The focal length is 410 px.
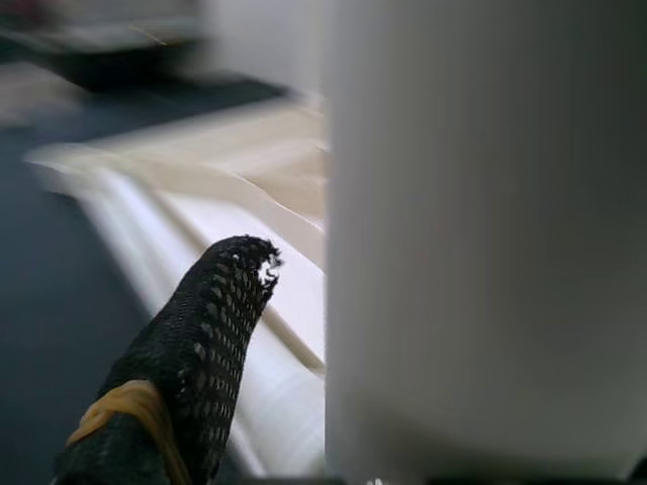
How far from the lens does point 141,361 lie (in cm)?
6.1

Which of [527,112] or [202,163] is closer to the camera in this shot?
[527,112]

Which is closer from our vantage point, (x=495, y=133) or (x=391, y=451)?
(x=495, y=133)

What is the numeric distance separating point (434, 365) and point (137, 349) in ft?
0.151

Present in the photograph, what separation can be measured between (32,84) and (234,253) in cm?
103.5

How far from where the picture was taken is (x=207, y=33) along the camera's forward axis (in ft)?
2.771

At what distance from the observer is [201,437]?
62 mm

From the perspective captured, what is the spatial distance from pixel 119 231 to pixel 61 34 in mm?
693

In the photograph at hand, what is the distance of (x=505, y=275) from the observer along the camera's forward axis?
0.054m

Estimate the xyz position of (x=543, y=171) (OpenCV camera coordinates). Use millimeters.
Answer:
(26, -8, 48)

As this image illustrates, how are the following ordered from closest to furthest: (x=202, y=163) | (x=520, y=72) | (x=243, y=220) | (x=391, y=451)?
1. (x=520, y=72)
2. (x=391, y=451)
3. (x=243, y=220)
4. (x=202, y=163)

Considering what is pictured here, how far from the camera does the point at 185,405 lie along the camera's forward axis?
0.061 m

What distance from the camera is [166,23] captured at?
867mm

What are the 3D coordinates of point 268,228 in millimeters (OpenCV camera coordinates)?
(-45, -7, 334)

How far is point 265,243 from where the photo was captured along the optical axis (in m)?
0.100

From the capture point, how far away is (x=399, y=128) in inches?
2.10

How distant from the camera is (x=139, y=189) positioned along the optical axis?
1.258ft

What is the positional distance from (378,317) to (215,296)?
0.029 meters

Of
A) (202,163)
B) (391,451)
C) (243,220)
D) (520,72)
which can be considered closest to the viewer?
(520,72)

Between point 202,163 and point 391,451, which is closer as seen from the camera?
point 391,451

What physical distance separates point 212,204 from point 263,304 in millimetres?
290

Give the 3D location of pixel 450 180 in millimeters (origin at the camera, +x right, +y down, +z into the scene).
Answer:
(16, -7, 52)

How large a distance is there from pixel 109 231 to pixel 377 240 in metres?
0.339
